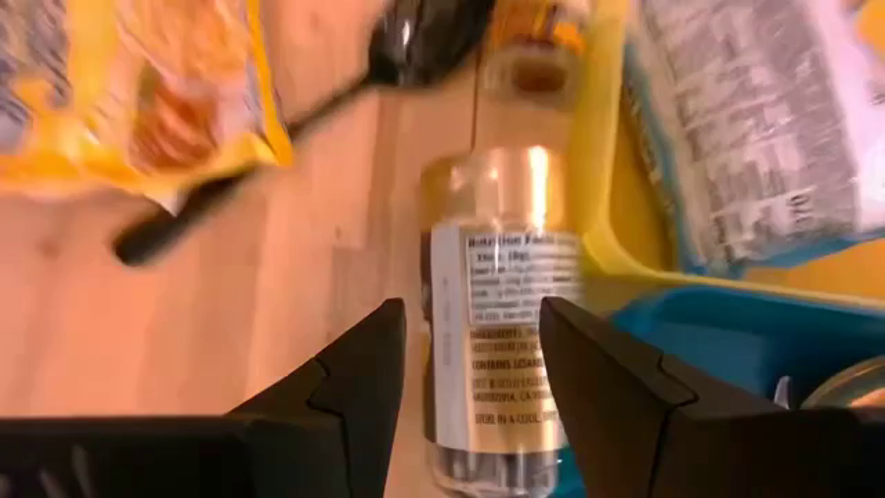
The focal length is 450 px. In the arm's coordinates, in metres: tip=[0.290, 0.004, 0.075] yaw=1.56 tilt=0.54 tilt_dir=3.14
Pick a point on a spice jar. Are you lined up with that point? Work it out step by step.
Spice jar: at (501, 325)
Where the gripper would land: (472, 324)
Offset right in the image ≈ 0.009 m
Offset up in the image ≈ 0.000 m
Image right, in the arm's axes = (cos(yaw), sin(yaw)) = (cos(1.56), sin(1.56)) = (0.011, 1.000)
Image up, in the arm's axes = (-sin(yaw), cos(yaw)) = (-1.000, 0.011)
Move = offset right * image right + offset up * image up = 0.009 * (0.011, 1.000) + 0.000 * (-1.000, 0.011) = (0.000, 0.009) m
Goal = tip + move = (0.290, 0.004) + (0.000, 0.009) = (0.290, 0.013) m
Distance to move = sqrt(0.000^2 + 0.009^2) = 0.009 m
Lined up (within 0.02 m)? 0.009 < 0.02, so yes
